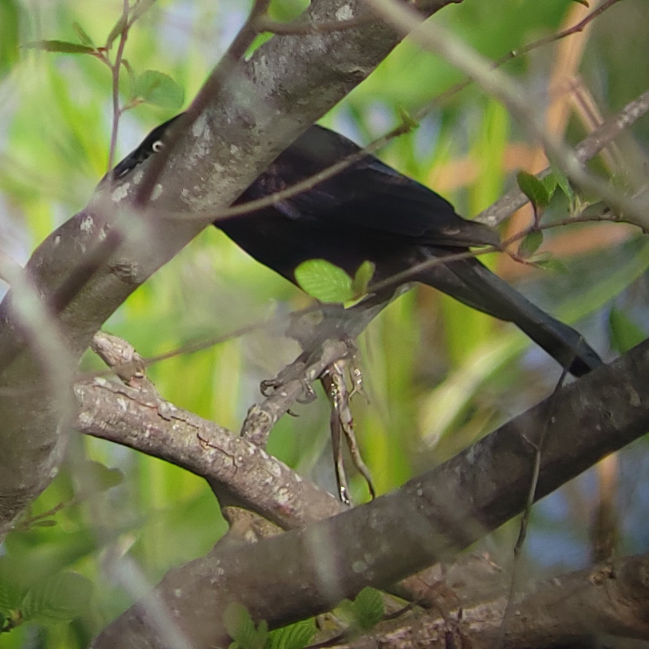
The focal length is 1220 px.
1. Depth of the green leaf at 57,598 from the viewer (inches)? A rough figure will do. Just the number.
21
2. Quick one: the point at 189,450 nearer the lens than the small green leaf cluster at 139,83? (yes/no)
No.
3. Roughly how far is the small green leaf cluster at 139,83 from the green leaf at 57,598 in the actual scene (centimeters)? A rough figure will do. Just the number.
22
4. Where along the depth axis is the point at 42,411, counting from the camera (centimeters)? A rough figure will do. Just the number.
51
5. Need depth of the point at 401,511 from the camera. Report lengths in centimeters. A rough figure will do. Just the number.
53
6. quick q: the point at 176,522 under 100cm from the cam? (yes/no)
Yes.
